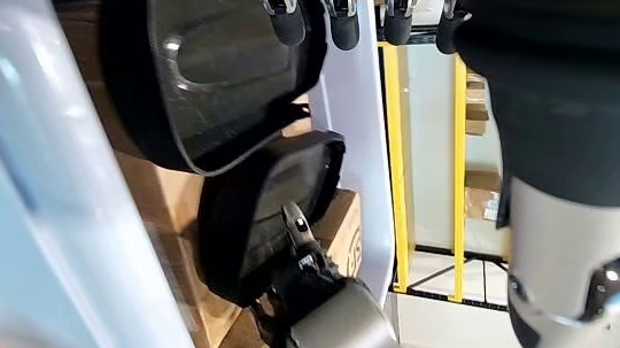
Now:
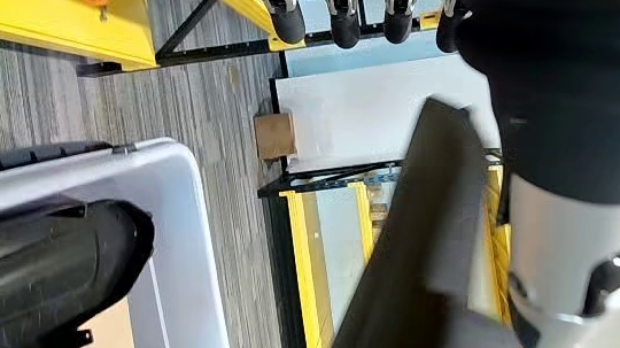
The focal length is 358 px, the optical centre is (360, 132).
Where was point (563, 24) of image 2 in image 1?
on the gripper
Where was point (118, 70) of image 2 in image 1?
out of view
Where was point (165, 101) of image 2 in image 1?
out of view
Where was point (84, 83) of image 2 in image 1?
out of view
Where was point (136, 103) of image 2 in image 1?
out of view
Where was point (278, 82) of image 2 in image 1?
out of view
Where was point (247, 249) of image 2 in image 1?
hidden
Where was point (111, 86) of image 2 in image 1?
out of view
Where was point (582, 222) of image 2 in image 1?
on the gripper
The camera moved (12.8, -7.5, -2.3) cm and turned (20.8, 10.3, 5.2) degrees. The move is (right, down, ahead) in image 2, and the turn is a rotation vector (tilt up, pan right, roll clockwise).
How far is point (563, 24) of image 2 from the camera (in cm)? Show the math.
Same point in image 1: it moves with the camera, so can't triangulate
Estimated depth ≈ 5.0 cm
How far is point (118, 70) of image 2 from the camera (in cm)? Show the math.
Same point in image 1: out of view, so can't triangulate
Estimated depth ≈ 80.4 cm
